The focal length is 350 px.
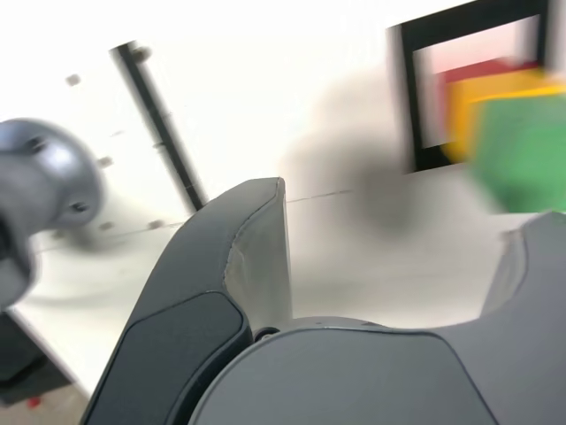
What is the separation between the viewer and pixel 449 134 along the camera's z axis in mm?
249

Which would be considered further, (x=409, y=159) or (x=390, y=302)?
(x=390, y=302)

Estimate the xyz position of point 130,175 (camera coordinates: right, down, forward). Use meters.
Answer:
(-0.131, -0.032, 0.300)

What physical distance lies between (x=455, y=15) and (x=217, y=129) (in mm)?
178

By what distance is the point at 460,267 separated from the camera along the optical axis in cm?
31.1

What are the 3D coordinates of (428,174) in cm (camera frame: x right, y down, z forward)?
(11.6, -3.0, 26.9)

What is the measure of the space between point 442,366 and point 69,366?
55.4cm

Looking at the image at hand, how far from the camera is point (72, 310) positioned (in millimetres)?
405

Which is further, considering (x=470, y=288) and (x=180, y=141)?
(x=470, y=288)

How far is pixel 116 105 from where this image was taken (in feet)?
0.882

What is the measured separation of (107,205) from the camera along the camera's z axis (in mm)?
319

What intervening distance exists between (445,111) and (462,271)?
15.3cm

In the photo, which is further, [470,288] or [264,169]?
[470,288]

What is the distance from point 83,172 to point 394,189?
261mm

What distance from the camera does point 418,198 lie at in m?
0.281

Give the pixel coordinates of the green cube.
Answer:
(522, 150)

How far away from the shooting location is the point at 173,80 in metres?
0.254

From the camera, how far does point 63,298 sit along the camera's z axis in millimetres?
396
